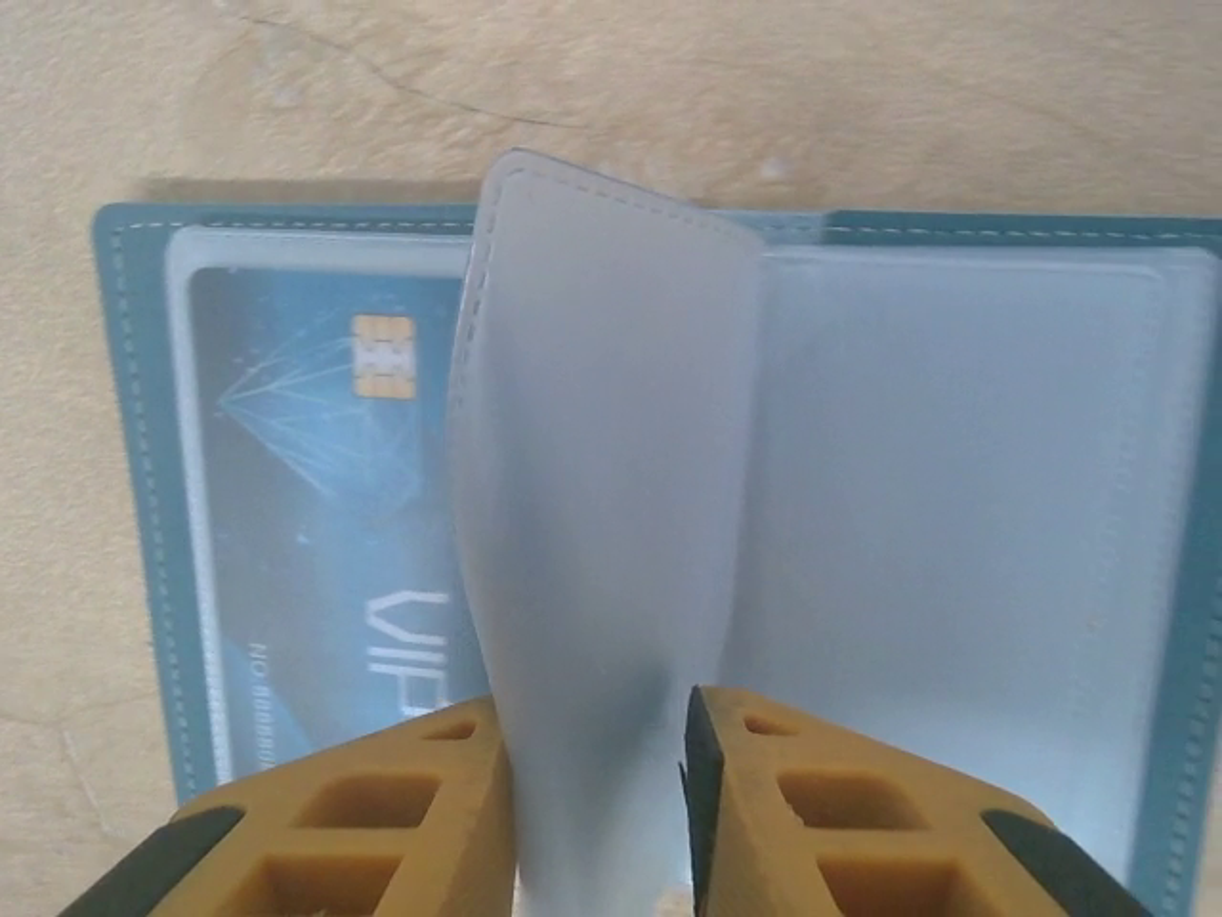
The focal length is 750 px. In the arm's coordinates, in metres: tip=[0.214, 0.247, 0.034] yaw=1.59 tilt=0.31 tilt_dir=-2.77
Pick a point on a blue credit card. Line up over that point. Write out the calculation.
Blue credit card: pixel (333, 606)
Where the gripper would land: (612, 725)
Error right in the picture ≈ -0.045 m
Error up in the picture ≈ 0.008 m
Picture right, in the arm's axes = (cos(yaw), sin(yaw)) = (cos(1.59), sin(1.59)) = (-0.019, 1.000)
Picture up, in the arm's axes = (-sin(yaw), cos(yaw)) = (-1.000, -0.019)
Move = error right · picture right + error up · picture up = -0.045 · (-0.019, 1.000) + 0.008 · (-1.000, -0.019) = (-0.007, -0.045) m
New position = tip + move = (0.214, 0.247) + (-0.007, -0.045) = (0.207, 0.202) m
Distance to move = √((-0.007)² + (-0.045)²) = 0.046 m
Lined up before moving (within 0.02 m)? 0.046 ≥ 0.02, so no
